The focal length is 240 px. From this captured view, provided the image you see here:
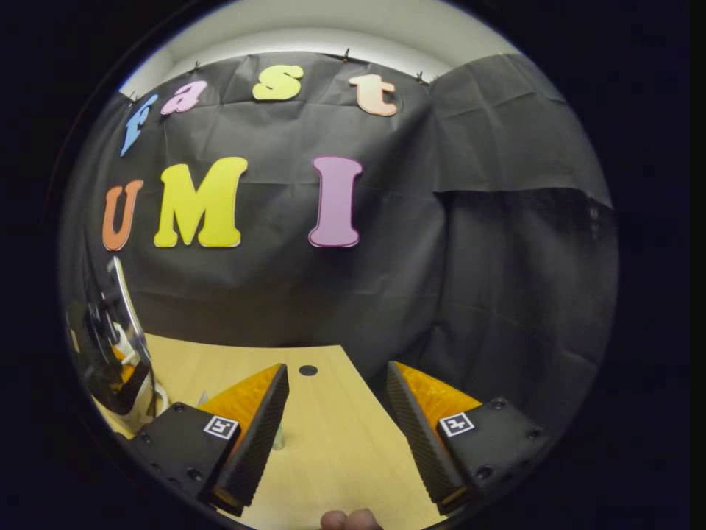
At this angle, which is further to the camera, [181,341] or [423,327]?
[423,327]

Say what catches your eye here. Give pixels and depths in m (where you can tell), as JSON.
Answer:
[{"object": "table", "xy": [337, 456], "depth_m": 0.324}, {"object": "tube", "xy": [279, 439]}]

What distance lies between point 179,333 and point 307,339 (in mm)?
471

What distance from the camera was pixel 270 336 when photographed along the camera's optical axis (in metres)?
0.760

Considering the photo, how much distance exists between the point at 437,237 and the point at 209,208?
0.838 meters

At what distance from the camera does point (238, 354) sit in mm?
676

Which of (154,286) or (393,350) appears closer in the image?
(154,286)

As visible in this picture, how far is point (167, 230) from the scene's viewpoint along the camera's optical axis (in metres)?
0.620

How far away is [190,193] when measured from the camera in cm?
63.8

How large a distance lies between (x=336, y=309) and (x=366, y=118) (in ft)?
2.768

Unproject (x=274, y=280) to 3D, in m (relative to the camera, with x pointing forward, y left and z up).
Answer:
(0.750, 0.251, -0.052)

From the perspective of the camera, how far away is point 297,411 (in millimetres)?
458

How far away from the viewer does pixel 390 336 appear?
2.993 feet

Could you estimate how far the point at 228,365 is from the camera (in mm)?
601

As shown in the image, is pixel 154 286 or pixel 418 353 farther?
pixel 418 353

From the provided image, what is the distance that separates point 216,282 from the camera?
0.689 m

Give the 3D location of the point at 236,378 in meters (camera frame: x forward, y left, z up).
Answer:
(0.541, 0.319, -0.351)

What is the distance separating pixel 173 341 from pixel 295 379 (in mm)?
498
